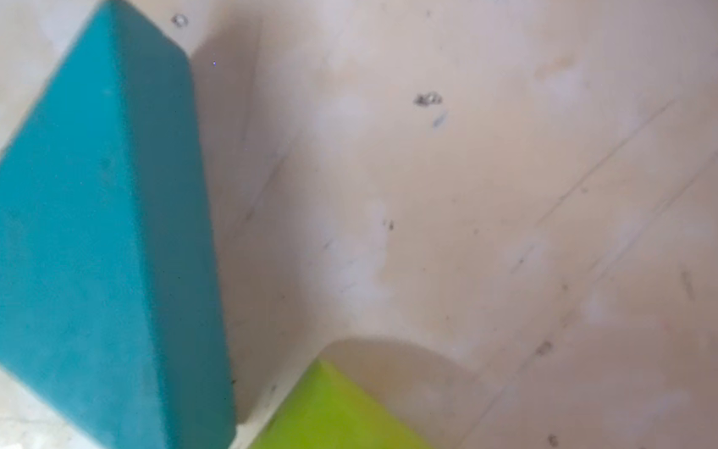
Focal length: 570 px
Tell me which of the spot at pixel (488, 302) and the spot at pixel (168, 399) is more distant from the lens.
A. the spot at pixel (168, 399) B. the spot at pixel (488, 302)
B
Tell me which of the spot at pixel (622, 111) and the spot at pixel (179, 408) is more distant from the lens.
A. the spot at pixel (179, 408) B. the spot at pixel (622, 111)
B
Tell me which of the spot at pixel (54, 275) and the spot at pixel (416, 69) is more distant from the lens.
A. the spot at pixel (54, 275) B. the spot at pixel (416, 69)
B
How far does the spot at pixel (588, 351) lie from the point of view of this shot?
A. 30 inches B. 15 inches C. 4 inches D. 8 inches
C
